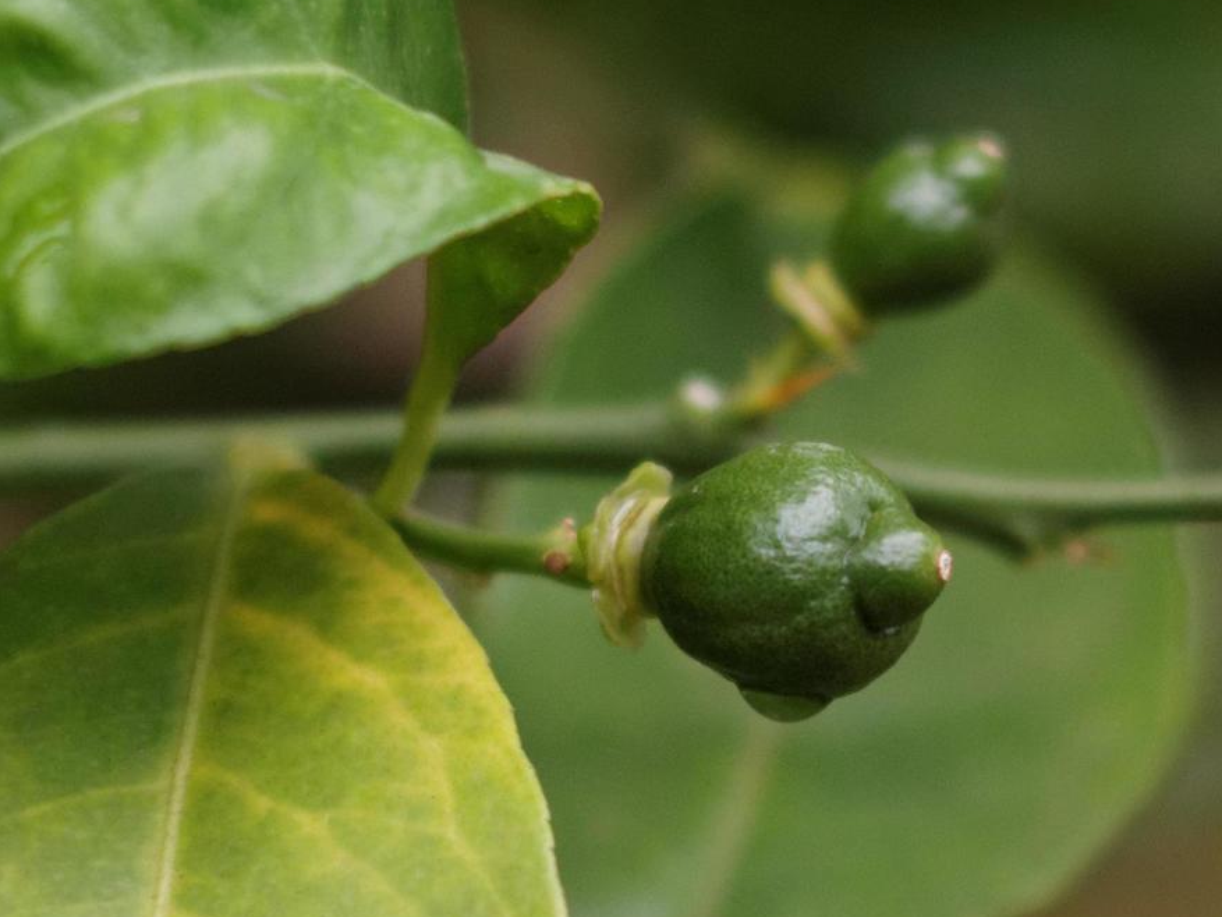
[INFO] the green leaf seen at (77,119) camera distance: 0.187m.
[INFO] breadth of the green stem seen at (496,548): 0.003m.
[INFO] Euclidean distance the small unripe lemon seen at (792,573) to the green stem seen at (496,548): 0.034m.
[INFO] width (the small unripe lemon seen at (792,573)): 0.016m.
